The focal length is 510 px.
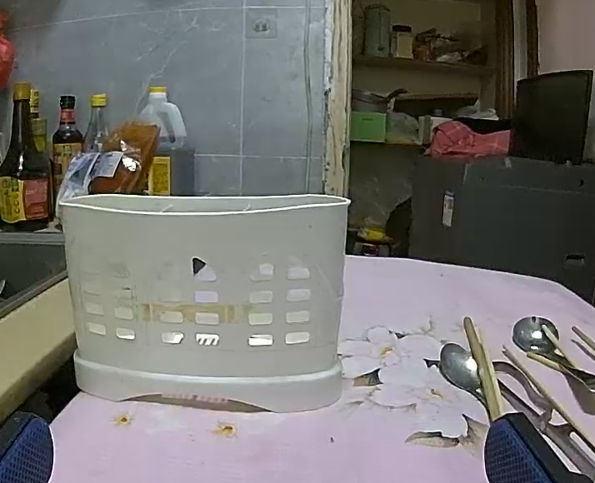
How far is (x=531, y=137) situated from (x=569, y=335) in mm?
1418

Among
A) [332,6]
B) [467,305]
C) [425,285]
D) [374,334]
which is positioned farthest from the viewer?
[332,6]

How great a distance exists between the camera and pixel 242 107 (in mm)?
967

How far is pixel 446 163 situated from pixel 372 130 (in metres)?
0.676

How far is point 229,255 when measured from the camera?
29.5 centimetres

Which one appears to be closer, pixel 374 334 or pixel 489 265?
pixel 374 334

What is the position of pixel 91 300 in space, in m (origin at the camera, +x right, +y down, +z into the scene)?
(-0.134, 0.037, 0.312)

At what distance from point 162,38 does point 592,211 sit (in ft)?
4.132

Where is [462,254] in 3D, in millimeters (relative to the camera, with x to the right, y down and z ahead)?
(464, 32, 1382)

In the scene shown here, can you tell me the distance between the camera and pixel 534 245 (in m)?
1.373

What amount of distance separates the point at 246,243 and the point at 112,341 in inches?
4.42

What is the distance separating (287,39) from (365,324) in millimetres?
674

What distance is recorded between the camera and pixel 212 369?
0.308 metres

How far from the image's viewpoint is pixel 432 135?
2073mm

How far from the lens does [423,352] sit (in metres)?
0.401

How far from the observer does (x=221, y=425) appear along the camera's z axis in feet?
0.952

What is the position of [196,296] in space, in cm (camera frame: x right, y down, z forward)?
(-6.0, 3.3, 29.9)

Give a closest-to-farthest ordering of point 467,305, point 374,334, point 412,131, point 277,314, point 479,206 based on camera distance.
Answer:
point 277,314 < point 374,334 < point 467,305 < point 479,206 < point 412,131

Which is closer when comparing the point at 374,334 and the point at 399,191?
the point at 374,334

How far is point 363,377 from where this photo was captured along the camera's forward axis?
14.07 inches

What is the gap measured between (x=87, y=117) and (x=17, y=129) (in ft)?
0.642

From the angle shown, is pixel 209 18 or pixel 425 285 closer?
pixel 425 285

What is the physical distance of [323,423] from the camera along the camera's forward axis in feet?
0.969
